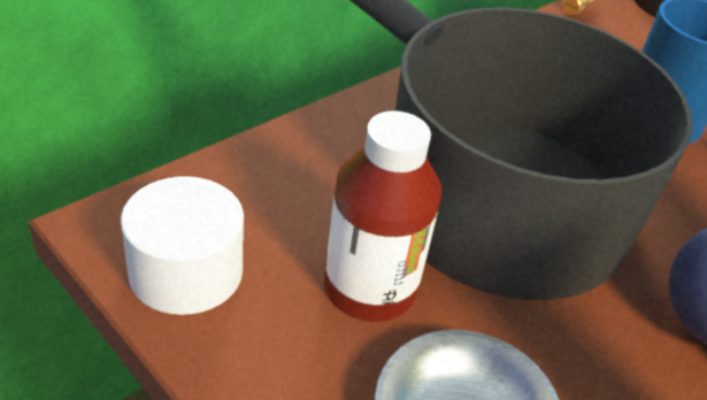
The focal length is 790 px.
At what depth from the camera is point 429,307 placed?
0.45 m

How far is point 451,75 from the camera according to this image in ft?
1.75

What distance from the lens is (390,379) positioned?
0.39 m

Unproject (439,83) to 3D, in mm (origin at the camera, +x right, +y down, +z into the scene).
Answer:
(58, -78, 531)

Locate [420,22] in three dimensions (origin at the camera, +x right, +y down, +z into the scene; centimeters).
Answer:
(4.1, -10.9, 48.8)

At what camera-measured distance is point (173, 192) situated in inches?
16.89

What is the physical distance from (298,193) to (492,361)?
0.17 m

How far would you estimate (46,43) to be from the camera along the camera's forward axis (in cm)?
79.2

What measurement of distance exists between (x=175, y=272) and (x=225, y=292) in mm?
37

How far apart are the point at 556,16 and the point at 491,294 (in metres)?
0.19

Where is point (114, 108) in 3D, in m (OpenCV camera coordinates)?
(-0.264, -0.101, 0.896)

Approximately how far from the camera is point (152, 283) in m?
0.41

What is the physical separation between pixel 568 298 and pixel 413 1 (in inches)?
30.19

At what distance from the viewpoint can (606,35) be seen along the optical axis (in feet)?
1.65

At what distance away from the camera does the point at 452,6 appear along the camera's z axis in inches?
48.02

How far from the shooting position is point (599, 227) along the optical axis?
420mm
